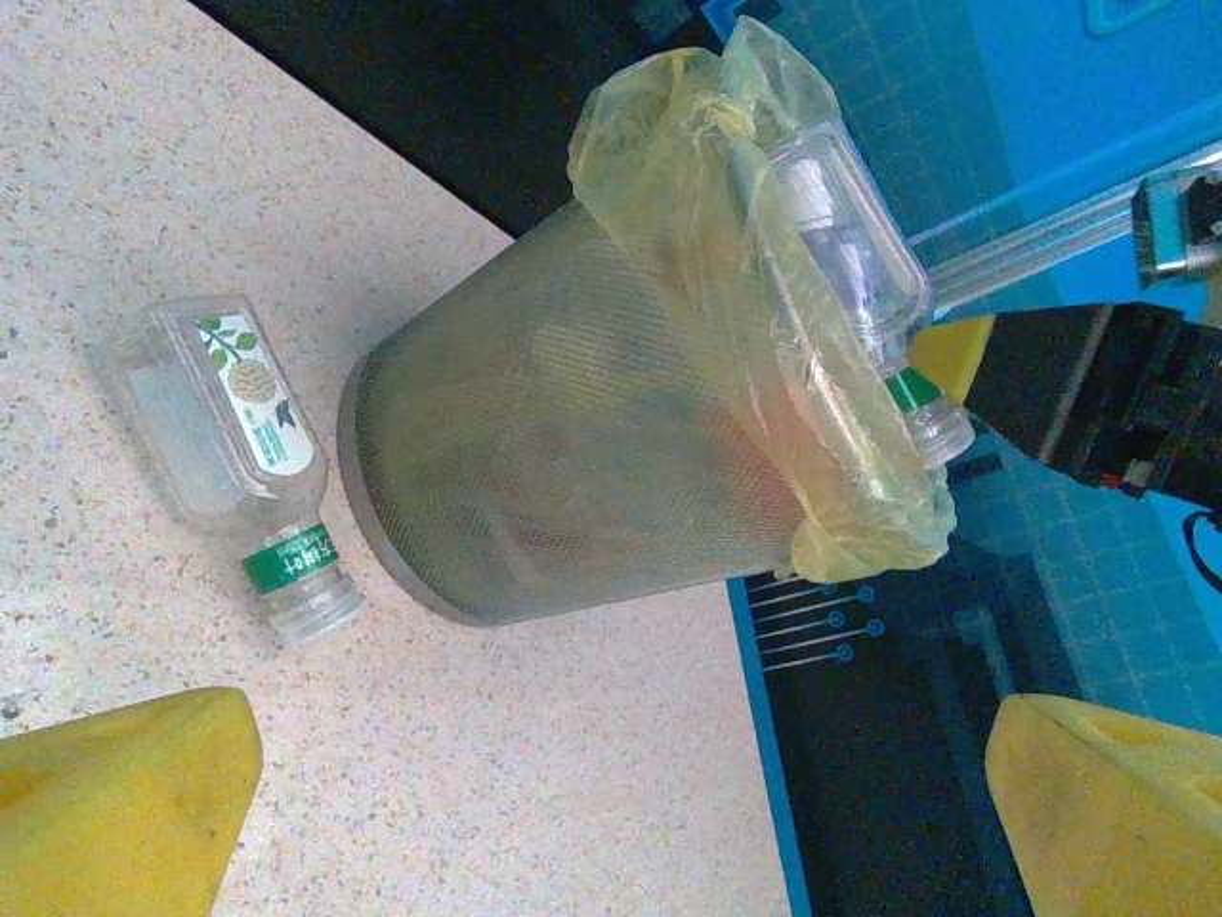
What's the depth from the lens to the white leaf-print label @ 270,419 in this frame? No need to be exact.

Around 33 centimeters.

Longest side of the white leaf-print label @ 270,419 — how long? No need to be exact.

around 8 centimeters

